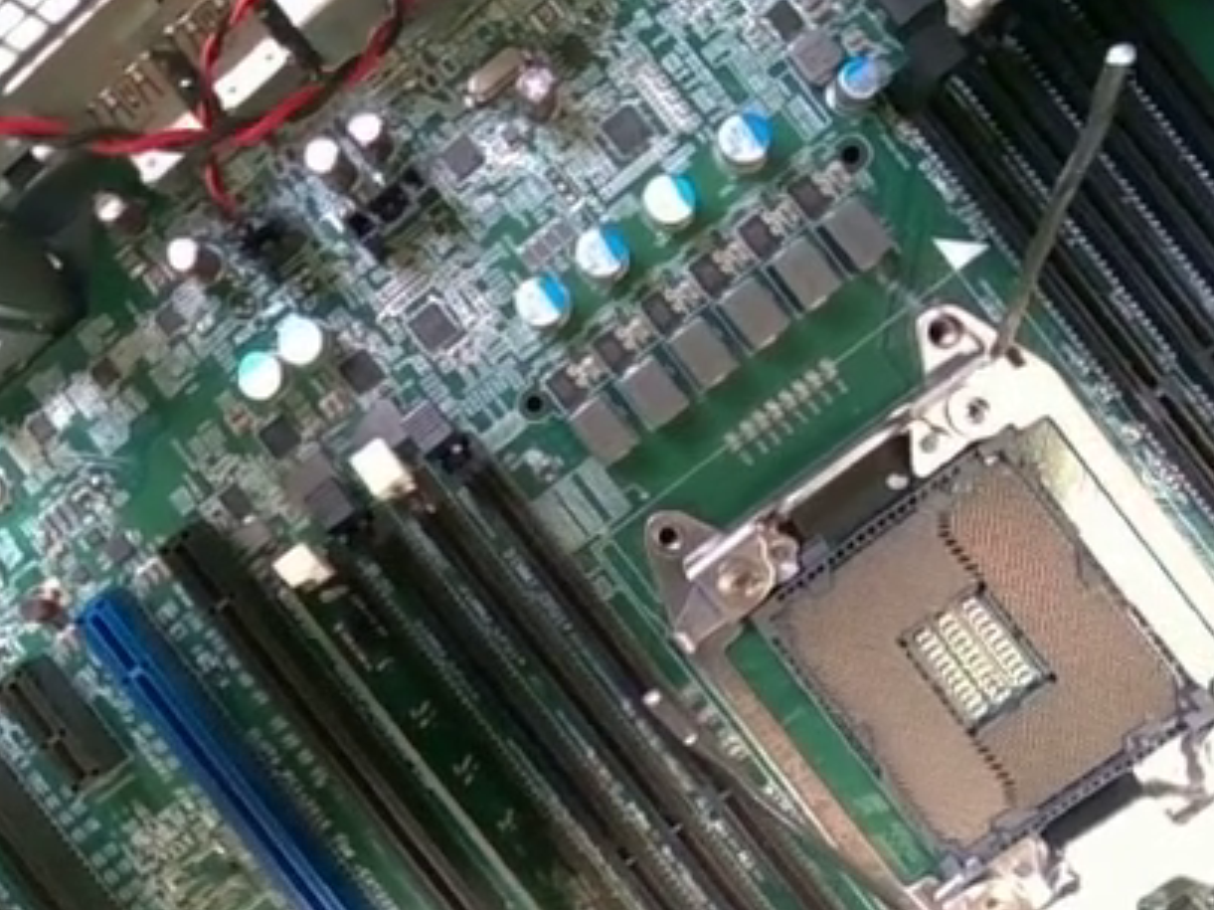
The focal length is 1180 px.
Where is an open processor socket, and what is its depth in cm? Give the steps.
Pixel: (991, 660)
Endpoints: (871, 766), (1176, 526)
Apparent size = sqrt((1176 - 871)^2 + (766 - 526)^2) = 388 px
True size: about 6.4 cm
Depth = focal length * true size / apparent size = 1180 * 6.4 / 388 = 19.5 cm
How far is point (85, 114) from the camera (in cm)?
19.3
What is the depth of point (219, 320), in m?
0.211
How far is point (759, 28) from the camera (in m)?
0.194
